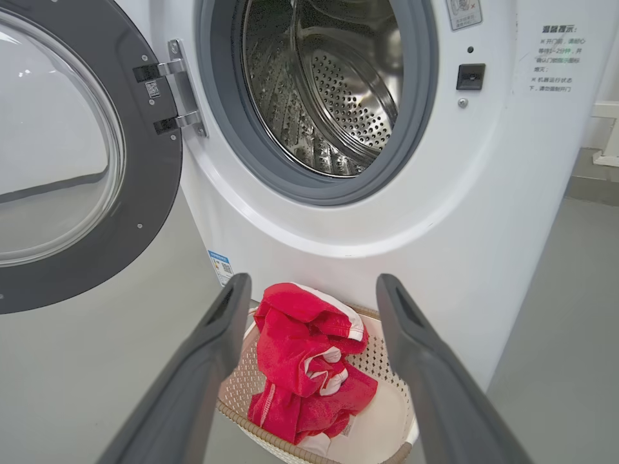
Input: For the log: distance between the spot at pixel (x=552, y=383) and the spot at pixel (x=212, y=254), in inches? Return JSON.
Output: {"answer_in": 25.8}
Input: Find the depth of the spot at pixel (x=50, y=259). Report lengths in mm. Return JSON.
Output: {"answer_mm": 423}
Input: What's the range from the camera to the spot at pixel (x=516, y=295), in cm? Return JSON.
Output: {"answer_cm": 35.1}
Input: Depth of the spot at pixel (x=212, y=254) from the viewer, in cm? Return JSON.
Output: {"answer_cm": 70.1}
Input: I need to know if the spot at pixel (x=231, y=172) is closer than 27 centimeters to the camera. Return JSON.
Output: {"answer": false}
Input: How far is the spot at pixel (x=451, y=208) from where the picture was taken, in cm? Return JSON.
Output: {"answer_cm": 34.0}
